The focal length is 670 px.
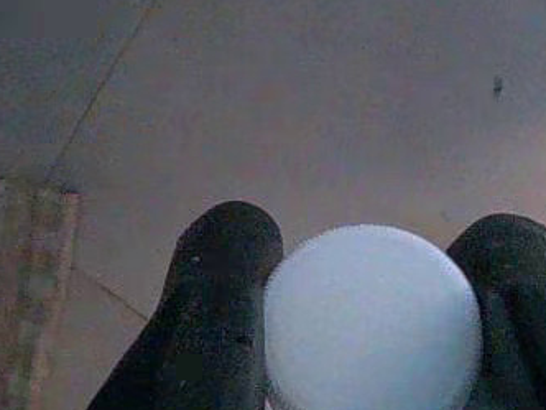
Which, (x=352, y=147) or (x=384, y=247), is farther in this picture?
(x=352, y=147)

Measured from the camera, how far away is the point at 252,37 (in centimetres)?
69.1

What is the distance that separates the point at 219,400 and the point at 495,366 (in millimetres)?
32

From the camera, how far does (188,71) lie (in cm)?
70.6

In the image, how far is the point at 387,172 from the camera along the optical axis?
0.660 metres

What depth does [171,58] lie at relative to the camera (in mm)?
711

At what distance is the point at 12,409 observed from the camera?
0.696m

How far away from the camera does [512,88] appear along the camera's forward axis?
63.3 cm

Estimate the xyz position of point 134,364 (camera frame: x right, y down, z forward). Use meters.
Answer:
(-0.015, 0.017, 0.072)

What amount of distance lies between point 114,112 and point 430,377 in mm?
684

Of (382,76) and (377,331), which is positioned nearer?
(377,331)

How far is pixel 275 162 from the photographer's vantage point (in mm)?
686

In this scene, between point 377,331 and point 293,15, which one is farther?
point 293,15

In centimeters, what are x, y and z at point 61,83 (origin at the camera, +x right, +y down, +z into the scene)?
(-22.4, -12.9, 73.5)

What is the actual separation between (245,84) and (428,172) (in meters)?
0.204

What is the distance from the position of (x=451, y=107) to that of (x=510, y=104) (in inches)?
2.19

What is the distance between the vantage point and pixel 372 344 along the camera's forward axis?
0.264 feet
